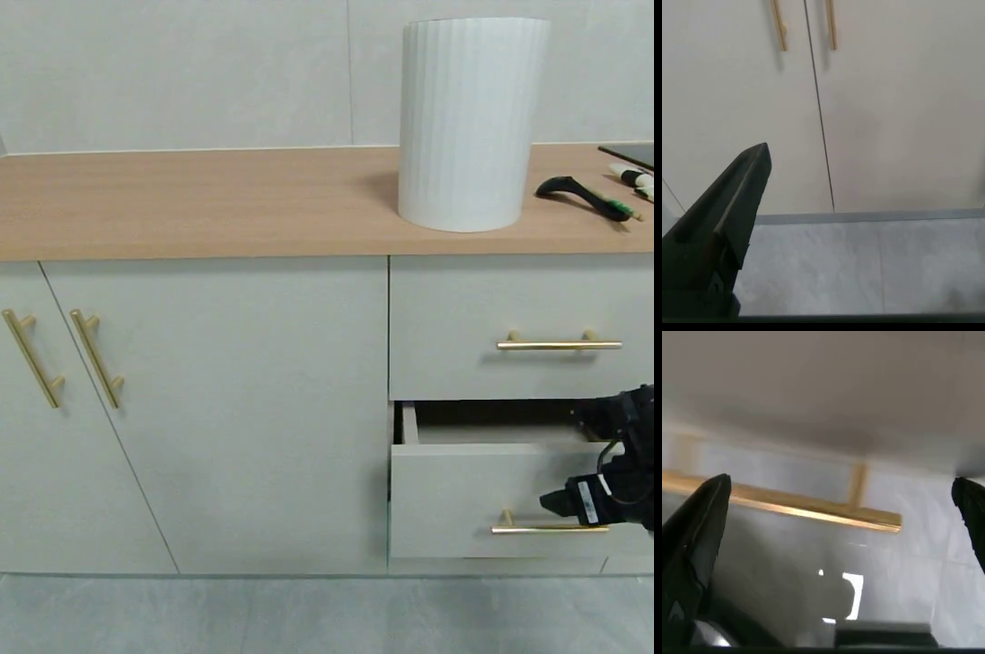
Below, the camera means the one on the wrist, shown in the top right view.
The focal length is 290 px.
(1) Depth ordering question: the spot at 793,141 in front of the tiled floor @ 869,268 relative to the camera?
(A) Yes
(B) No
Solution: (A) Yes
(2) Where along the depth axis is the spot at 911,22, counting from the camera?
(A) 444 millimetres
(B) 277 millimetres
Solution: (A) 444 millimetres
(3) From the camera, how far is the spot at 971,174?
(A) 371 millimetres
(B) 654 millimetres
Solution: (B) 654 millimetres
